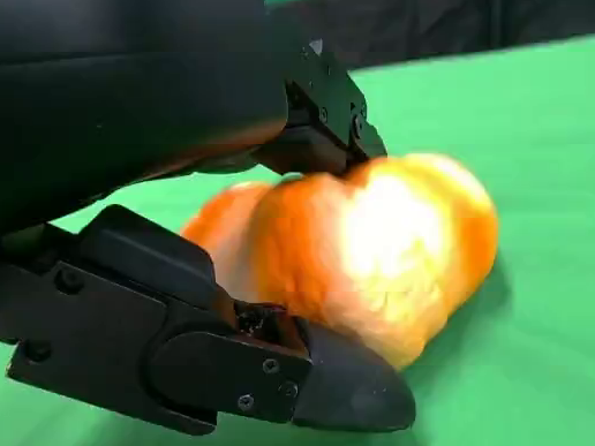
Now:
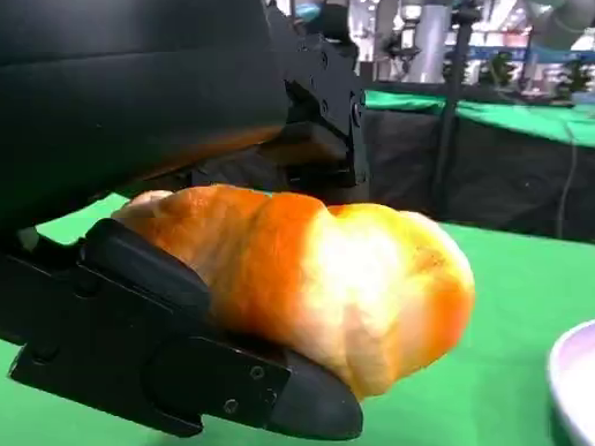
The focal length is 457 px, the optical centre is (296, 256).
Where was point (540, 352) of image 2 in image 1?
out of view
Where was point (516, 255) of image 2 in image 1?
out of view
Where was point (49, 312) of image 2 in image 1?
on the gripper
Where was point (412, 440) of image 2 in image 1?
[567, 215]
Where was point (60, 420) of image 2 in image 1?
hidden
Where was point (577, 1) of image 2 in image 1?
out of view
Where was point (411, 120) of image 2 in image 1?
out of view
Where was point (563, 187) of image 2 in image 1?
out of view
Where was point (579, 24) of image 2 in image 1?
out of view
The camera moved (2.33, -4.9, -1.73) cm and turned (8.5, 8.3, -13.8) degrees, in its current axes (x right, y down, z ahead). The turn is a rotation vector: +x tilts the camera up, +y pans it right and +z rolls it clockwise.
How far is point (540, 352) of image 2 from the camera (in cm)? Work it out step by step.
In image 1: out of view, so can't triangulate
Depth by eye ≈ 26.8 cm
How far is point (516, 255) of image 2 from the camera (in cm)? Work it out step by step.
In image 1: out of view, so can't triangulate
Depth by eye ≈ 42.2 cm
